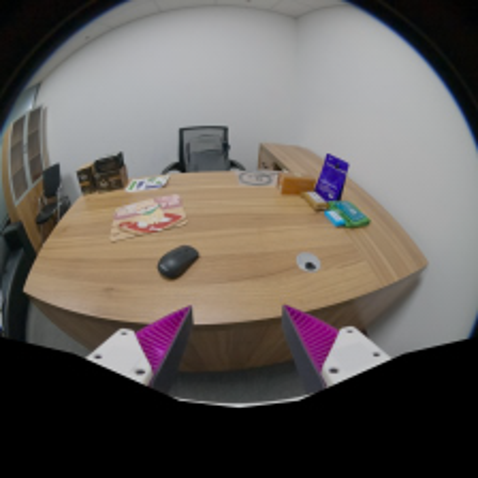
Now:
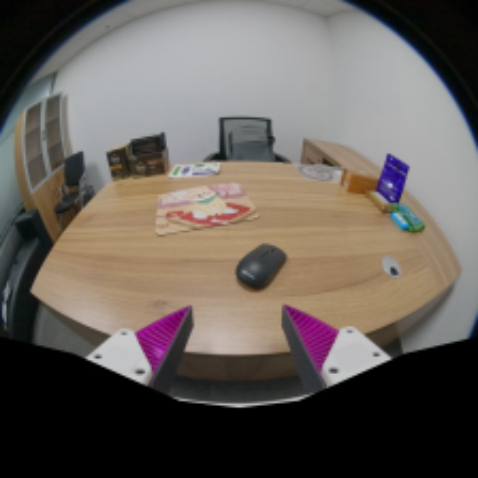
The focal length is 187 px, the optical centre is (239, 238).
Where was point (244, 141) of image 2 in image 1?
[201, 150]
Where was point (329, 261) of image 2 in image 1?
[238, 257]
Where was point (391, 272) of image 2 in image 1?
[306, 266]
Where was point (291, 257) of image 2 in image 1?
[203, 255]
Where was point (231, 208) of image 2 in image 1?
[167, 217]
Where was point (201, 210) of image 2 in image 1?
[144, 220]
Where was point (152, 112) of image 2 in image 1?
[121, 123]
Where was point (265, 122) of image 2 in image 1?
[222, 130]
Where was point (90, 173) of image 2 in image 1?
[66, 184]
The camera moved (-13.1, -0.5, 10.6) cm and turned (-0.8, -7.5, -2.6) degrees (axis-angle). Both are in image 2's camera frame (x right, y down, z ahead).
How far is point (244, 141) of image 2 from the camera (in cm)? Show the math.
Match in image 1: (201, 150)
Lens distortion: too large to triangulate
Estimated depth ≈ 123.7 cm
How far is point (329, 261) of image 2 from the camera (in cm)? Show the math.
Match in image 1: (238, 257)
Lens distortion: too large to triangulate
Estimated depth ≈ 35.1 cm
